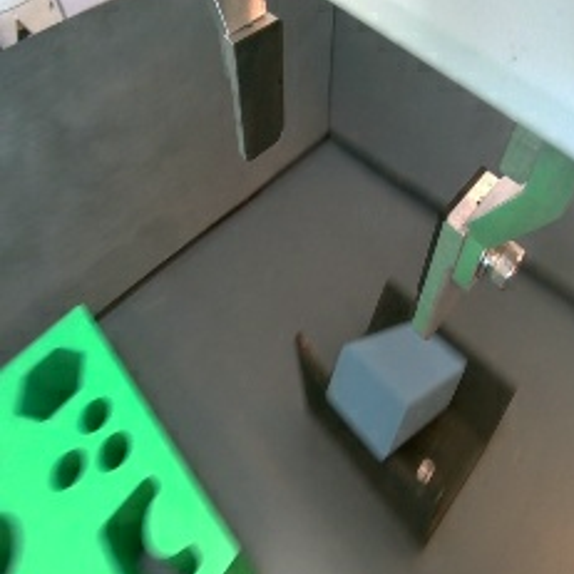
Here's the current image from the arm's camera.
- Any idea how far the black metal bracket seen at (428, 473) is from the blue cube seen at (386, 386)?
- 8.4 cm
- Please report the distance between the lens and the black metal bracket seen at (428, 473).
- 27.8 cm
